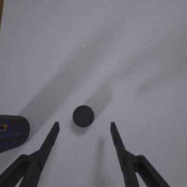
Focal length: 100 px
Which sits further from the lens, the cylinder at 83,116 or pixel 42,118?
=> Pixel 42,118.
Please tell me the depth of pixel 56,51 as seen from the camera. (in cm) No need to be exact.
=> About 27cm.
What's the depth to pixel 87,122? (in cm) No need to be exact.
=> About 19cm.
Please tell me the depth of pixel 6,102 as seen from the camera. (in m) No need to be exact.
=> About 0.24m.
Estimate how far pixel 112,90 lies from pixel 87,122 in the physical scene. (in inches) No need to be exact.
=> About 4in.
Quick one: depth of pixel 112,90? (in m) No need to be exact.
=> About 0.24m.
